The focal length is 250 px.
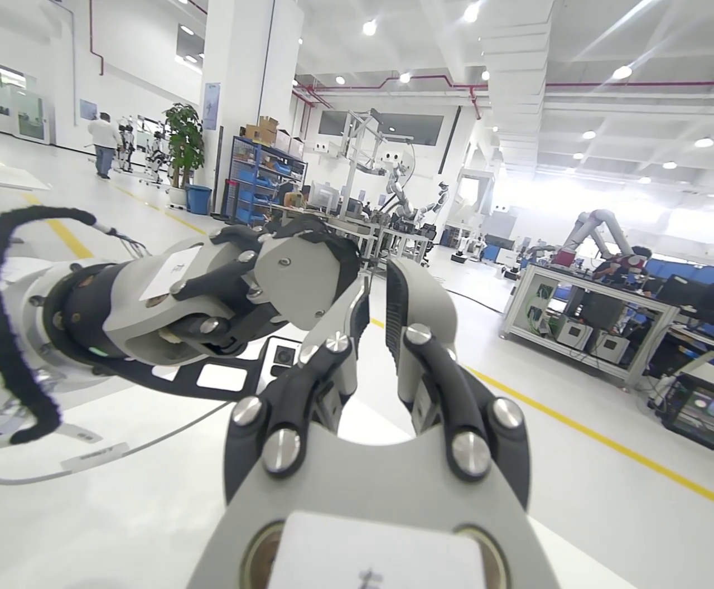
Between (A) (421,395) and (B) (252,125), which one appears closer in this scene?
(A) (421,395)

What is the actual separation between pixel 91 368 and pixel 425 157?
7.13 m

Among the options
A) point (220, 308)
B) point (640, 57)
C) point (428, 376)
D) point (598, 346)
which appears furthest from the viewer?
point (640, 57)

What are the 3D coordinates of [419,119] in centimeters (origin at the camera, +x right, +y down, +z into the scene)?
(105.6, -407.2, 644.3)

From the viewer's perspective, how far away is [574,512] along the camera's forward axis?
3.726 ft

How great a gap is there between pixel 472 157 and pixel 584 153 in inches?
93.95

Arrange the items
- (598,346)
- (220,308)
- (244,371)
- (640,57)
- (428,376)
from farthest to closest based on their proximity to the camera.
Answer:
(640,57) → (598,346) → (244,371) → (220,308) → (428,376)

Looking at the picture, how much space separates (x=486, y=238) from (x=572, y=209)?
1.95 metres

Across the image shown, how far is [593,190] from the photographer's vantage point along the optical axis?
573.8 cm

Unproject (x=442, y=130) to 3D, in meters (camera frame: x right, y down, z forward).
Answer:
(1.606, -3.632, 6.212)

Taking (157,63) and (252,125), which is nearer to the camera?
(252,125)

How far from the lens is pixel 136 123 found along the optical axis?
17.888ft

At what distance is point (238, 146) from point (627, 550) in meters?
5.41

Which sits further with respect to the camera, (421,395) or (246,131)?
(246,131)

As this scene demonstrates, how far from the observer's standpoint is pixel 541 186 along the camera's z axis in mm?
6182

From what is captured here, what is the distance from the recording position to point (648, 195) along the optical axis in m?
5.20

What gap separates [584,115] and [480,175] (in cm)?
215.4

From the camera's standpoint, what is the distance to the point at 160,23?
5320mm

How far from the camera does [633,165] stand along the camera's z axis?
5.32 metres

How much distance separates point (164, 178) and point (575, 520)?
24.695 feet

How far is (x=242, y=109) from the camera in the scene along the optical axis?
380.2 centimetres

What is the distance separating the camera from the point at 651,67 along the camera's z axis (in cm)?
348.5

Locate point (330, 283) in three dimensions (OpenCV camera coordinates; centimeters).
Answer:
(-2.5, 0.4, 13.1)
